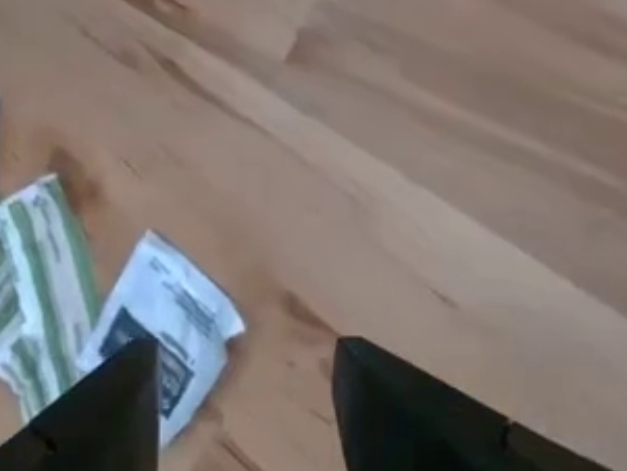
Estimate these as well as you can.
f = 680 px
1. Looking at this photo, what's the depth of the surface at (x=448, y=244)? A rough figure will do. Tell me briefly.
Its depth is about 0.17 m.
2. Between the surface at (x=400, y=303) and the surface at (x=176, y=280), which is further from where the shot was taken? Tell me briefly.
Looks like the surface at (x=176, y=280).
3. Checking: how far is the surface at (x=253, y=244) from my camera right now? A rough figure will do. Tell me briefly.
Around 0.20 m.
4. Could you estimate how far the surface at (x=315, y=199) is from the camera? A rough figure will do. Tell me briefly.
I'd say 0.19 m.
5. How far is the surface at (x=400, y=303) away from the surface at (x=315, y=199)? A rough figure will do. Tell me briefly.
About 0.04 m.
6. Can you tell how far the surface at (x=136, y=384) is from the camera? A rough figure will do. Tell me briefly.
Close to 0.08 m.
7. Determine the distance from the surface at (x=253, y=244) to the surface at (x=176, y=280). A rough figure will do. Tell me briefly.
They're about 0.03 m apart.
